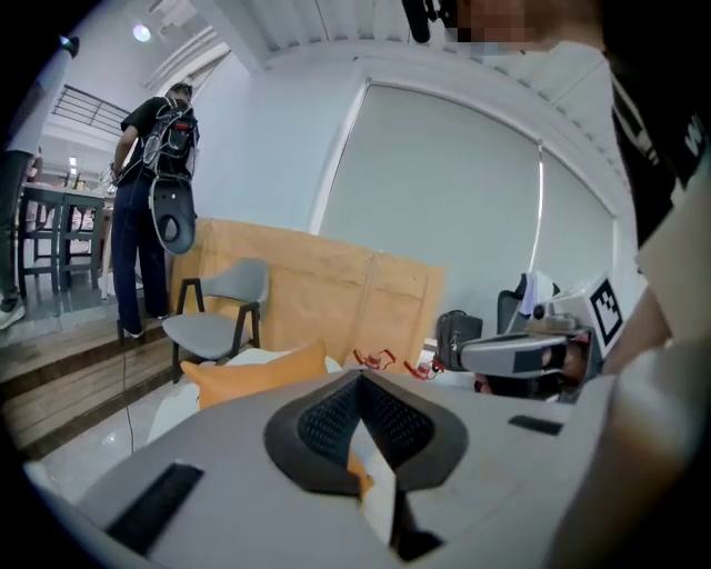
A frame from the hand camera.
How much distance lies between the surface at (x=373, y=139) and the surface at (x=432, y=292), point to point? (Unit: mm) 1185
For this image, determine the depth of the surface at (x=266, y=320). (Unit: mm) 987
Is the surface at (x=483, y=242) nearer the camera than the surface at (x=432, y=292), or is it the reverse? surface at (x=432, y=292)
How distant is the surface at (x=266, y=320) from the surface at (x=324, y=209)? (Unit: mm) 849
Looking at this photo, would you say the surface at (x=277, y=241) is nearer to the camera than the surface at (x=324, y=209)? Yes or no? Yes
